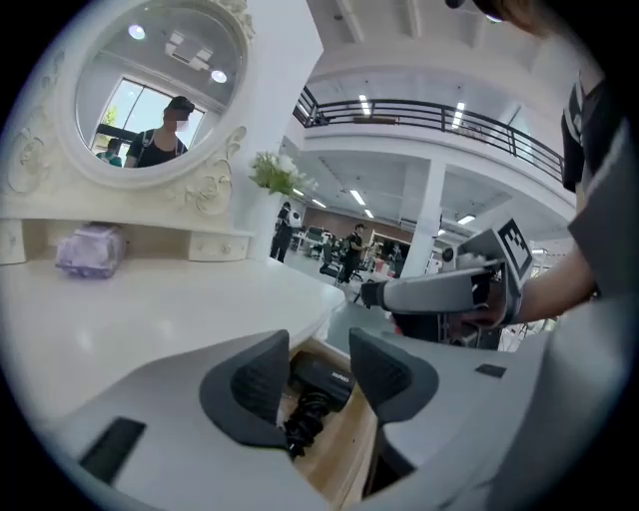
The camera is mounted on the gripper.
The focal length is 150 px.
The spot at (248, 238) to the hair dryer @ (325, 377), how far? Tell me briefly. Best guess: 40.1 cm.
At what distance from the camera does the hair dryer @ (325, 377) appear? Tell me briefly. Somewhere near 20.7 cm.
In this picture, how far from the camera is the spot at (237, 352)? Tell me briefly. Looks like 6.9 cm.
Quick one: how much further out is the spot at (314, 154) than the spot at (296, 126)? Tell me briefly. Roughly 42.0 cm farther from the camera.
If I'm looking through this camera, how far away is the spot at (220, 162)? Tell me briefly. Close to 36.0 cm.
I'm wondering how far the spot at (237, 352) is from the spot at (296, 126). Tell me briefly. That's roughly 322.9 cm.
In three-dimensional space, how far apart are the spot at (314, 154) and the spot at (205, 169)? Tell me briefly. About 290.7 cm, straight-line.
